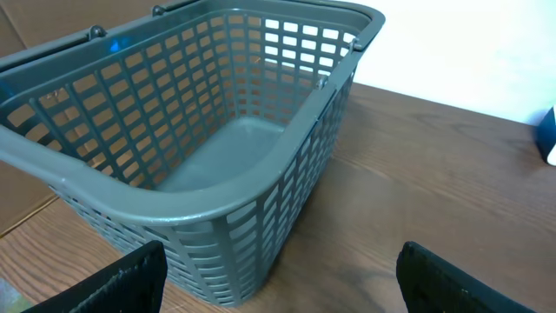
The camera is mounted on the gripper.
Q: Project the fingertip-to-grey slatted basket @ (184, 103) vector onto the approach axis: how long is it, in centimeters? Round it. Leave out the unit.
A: 40
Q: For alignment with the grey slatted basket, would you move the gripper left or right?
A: left
